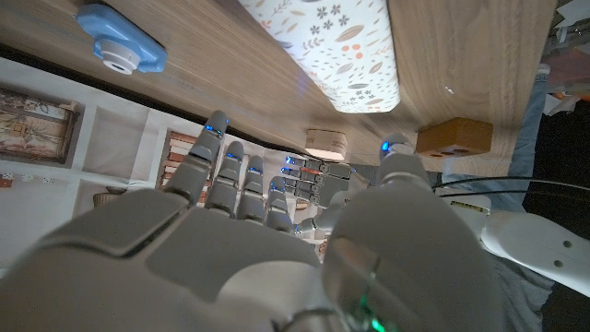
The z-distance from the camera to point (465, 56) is 18.3 cm.
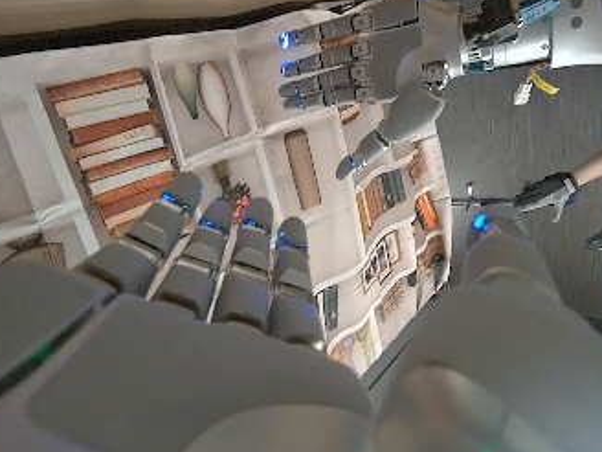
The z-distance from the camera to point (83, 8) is 50.0 cm.
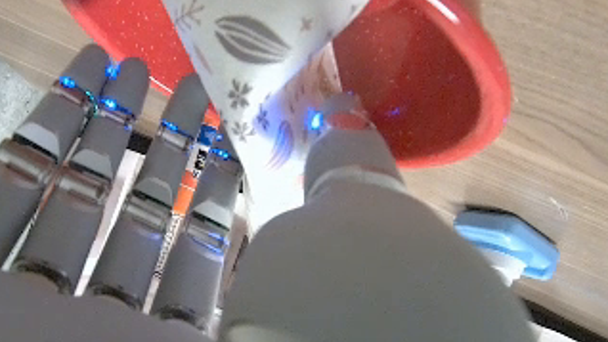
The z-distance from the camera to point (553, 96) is 22.6 cm.
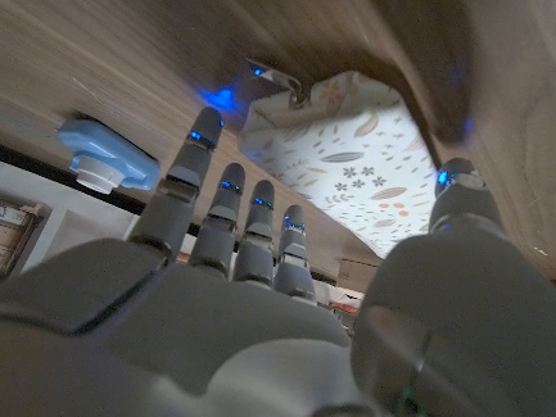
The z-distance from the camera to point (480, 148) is 12.8 cm.
